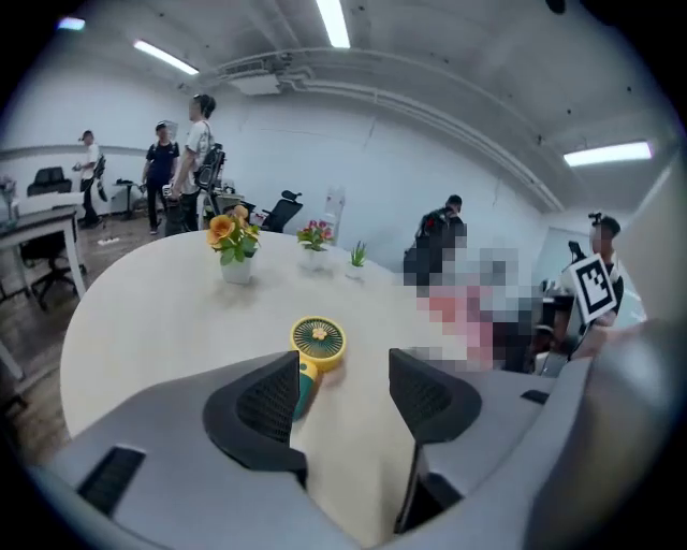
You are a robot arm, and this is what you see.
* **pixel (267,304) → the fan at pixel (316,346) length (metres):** 0.16
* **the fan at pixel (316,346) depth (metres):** 0.20
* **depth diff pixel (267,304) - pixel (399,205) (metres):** -2.28
